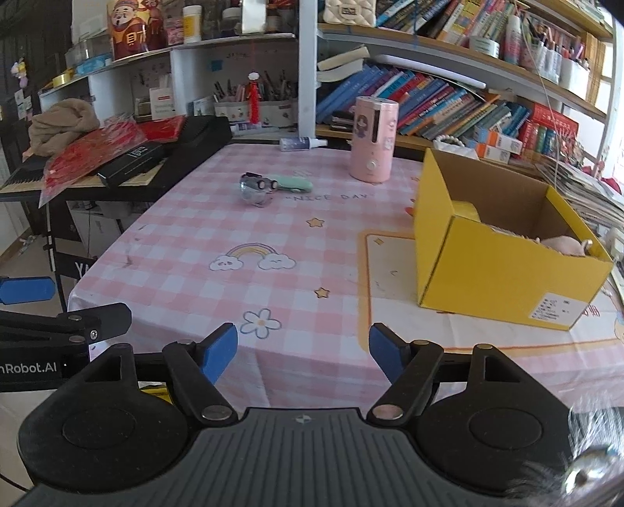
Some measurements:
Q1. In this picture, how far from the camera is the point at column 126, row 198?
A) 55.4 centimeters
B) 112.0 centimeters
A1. A

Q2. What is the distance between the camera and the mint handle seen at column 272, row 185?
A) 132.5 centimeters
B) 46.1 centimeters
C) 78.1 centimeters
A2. B

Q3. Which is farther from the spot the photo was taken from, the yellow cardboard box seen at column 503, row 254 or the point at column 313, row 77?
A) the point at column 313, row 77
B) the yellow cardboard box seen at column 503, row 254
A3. A

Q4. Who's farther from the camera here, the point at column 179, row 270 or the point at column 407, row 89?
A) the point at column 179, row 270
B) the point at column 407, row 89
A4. B

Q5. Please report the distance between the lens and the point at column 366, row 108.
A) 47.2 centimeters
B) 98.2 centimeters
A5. A

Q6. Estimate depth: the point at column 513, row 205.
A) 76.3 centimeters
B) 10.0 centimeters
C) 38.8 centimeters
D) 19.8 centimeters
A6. C

